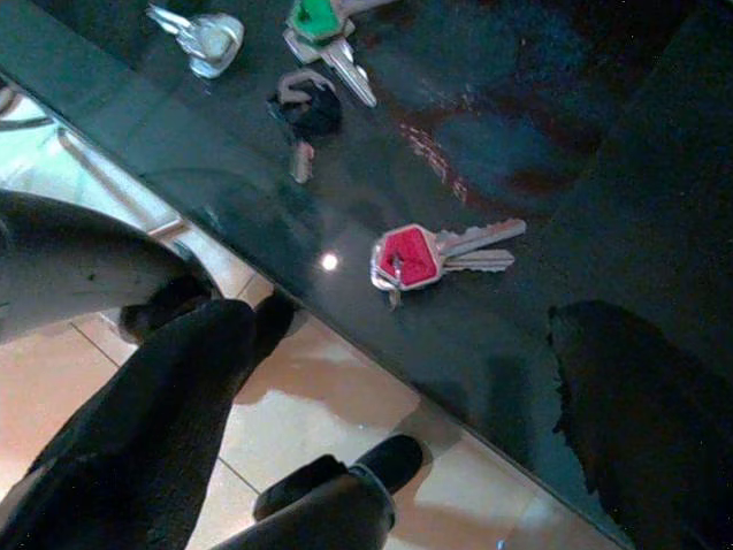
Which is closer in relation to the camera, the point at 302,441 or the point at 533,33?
the point at 533,33

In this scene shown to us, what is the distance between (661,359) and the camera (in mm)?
72

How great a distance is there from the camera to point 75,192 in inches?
34.27

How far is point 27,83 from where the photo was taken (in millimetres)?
210

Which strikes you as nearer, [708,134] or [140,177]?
[708,134]

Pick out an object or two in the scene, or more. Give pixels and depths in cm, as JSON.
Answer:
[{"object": "black-headed key", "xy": [308, 115], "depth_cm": 17.3}, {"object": "red-headed key", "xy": [436, 254], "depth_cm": 15.6}]

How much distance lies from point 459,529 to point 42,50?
2.200ft

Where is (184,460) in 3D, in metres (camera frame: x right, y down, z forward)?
(-0.027, 0.028, 0.070)

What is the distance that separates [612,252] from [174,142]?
0.564ft

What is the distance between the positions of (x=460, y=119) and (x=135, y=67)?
0.473 feet

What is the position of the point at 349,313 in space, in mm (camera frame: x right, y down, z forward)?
(-6, 13, 164)

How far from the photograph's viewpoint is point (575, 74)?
17.2 centimetres

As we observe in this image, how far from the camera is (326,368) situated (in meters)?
0.717

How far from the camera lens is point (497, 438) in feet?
0.479

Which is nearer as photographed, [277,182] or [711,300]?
[711,300]

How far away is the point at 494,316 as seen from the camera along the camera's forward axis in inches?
6.11

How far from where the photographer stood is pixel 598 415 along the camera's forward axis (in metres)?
0.080
